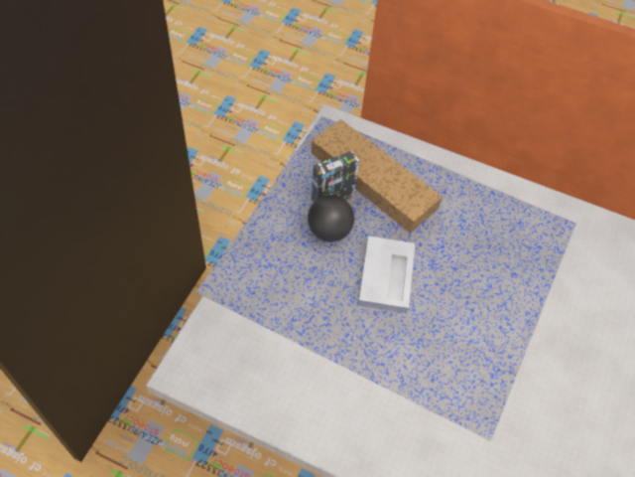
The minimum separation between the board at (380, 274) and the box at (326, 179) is 8 cm.
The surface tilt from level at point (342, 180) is 90°.
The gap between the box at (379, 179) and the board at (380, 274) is 3 cm.
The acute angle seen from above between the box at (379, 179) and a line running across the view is 45°.
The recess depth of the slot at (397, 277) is 1 cm.
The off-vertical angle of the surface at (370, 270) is 90°.
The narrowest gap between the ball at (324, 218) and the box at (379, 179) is 5 cm.
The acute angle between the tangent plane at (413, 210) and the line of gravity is 90°.
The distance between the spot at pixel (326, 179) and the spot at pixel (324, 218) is 6 cm.
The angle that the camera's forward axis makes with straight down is 33°.
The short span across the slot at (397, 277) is 2 cm.
